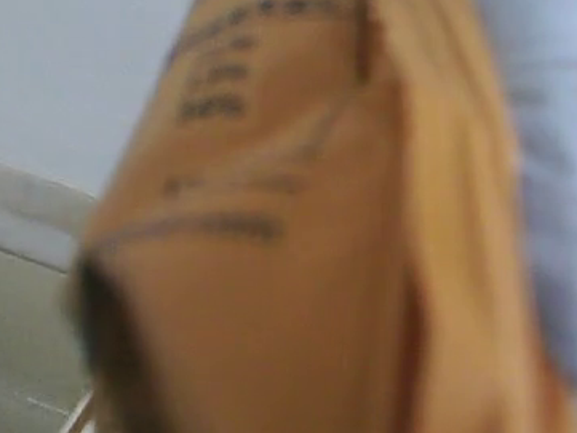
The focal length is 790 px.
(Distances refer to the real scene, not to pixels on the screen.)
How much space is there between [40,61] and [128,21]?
47 millimetres

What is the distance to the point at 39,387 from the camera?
1.388 ft

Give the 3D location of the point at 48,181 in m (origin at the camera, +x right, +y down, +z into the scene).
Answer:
(-0.102, -0.015, 0.348)

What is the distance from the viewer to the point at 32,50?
12.44 inches

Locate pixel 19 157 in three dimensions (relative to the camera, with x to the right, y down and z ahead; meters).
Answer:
(-0.115, -0.025, 0.350)

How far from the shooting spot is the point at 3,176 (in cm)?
35.2

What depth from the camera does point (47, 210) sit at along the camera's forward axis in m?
0.355

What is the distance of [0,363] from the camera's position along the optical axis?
0.422 metres

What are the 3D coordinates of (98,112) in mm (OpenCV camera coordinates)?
(-75, -41, 321)

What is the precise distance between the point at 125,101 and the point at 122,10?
0.037 metres

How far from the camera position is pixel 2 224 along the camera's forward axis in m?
0.374

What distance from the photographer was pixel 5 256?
382 millimetres

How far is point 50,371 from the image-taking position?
1.361 feet

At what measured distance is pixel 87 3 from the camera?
295 mm
